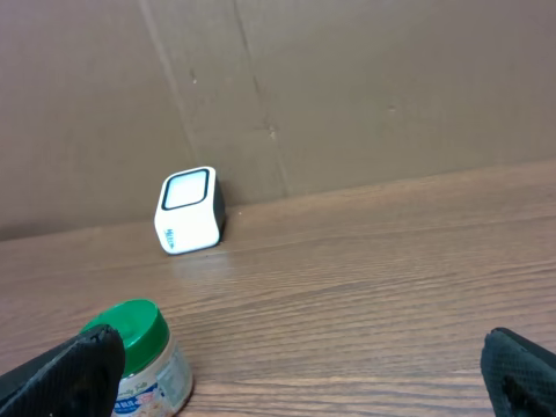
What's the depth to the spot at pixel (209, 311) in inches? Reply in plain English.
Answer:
The spot at pixel (209, 311) appears at a camera distance of 16.7 inches.
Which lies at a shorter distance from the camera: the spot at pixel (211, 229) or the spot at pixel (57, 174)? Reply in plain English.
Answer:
Between the spot at pixel (211, 229) and the spot at pixel (57, 174), the lens is nearest to the spot at pixel (211, 229).
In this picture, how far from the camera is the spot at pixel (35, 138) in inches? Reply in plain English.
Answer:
The depth of the spot at pixel (35, 138) is 28.4 inches.
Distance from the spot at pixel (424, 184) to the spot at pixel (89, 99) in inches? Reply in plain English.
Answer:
The estimated distance from the spot at pixel (424, 184) to the spot at pixel (89, 99) is 22.5 inches.
